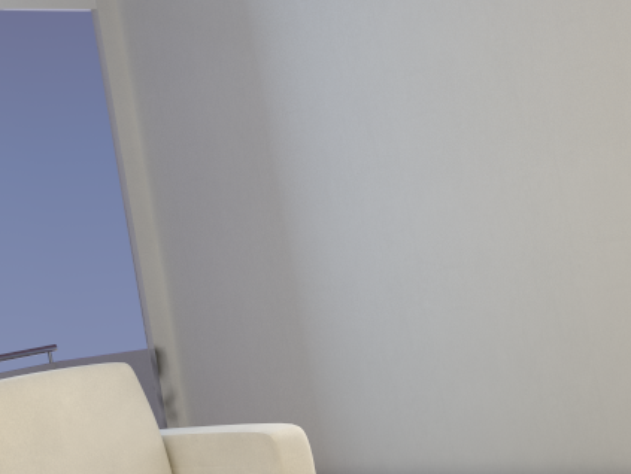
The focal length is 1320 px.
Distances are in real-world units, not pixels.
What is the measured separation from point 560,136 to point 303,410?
7.27 ft

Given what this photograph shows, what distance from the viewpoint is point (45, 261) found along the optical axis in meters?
7.22

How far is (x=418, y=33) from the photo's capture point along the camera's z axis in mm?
5919

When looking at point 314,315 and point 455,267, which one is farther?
point 314,315

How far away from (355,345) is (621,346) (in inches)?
62.1

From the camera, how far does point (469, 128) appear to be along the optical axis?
575cm

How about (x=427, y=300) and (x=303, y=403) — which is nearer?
(x=427, y=300)

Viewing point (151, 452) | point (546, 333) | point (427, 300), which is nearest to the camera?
point (151, 452)

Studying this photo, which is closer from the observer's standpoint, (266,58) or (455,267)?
(455,267)

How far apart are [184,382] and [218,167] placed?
1.30 metres

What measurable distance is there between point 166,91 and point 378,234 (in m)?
1.81

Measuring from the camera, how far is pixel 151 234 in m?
7.64

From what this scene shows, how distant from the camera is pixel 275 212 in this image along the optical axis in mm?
6820

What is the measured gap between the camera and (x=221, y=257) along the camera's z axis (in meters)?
7.20

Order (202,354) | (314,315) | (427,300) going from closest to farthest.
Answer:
(427,300)
(314,315)
(202,354)

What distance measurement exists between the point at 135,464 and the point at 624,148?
2244 millimetres

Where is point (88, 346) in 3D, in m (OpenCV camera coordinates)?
(-1.23, 0.60, 7.32)

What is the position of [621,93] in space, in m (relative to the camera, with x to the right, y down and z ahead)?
(1.20, -0.57, 5.13)

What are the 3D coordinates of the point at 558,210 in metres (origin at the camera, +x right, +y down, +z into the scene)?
(1.01, -0.11, 5.43)

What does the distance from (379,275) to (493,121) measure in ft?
3.41

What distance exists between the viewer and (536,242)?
5.54m

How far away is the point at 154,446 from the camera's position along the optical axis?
14.6ft

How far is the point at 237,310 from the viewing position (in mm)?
7149
